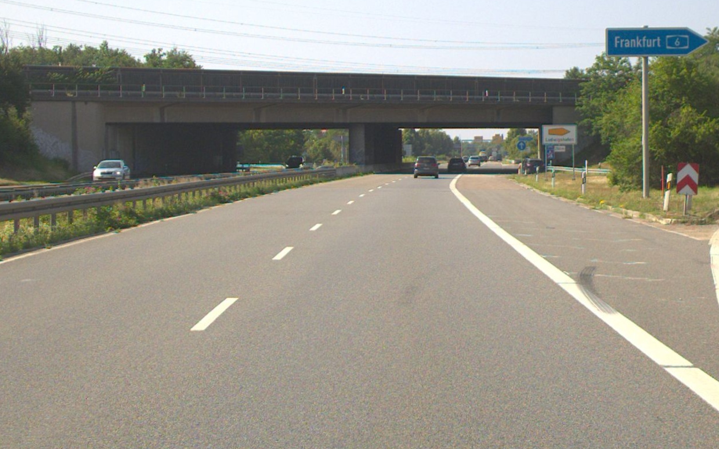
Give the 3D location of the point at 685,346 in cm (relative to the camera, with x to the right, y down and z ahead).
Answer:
(260, 97, 1583)

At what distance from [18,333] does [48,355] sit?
1855 millimetres

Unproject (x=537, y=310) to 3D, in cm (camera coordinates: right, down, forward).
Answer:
(173, 83, 1928)

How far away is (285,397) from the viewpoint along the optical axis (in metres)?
12.4

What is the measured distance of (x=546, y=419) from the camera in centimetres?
1152

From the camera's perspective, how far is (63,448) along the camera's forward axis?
404 inches

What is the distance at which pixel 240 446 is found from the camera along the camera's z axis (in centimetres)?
1054

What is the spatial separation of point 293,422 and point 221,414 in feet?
1.56

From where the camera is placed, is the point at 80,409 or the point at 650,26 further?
the point at 650,26

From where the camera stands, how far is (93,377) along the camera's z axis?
1351 cm

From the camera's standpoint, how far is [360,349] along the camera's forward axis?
51.0 ft

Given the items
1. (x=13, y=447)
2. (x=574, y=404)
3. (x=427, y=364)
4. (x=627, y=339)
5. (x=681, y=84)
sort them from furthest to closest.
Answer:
1. (x=681, y=84)
2. (x=627, y=339)
3. (x=427, y=364)
4. (x=574, y=404)
5. (x=13, y=447)

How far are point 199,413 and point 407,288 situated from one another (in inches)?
436

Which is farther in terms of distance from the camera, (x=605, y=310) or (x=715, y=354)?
(x=605, y=310)

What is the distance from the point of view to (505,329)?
17.3 meters

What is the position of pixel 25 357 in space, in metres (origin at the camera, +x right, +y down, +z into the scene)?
(-2.46, 0.98, 14.74)

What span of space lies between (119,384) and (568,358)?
3588 millimetres

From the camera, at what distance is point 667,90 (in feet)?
248

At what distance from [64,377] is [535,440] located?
4085 mm

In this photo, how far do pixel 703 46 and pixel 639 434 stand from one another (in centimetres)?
5654

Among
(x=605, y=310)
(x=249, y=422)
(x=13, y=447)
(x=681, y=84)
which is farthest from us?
(x=681, y=84)

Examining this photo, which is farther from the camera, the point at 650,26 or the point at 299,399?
the point at 650,26

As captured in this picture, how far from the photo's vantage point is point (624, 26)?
6589cm
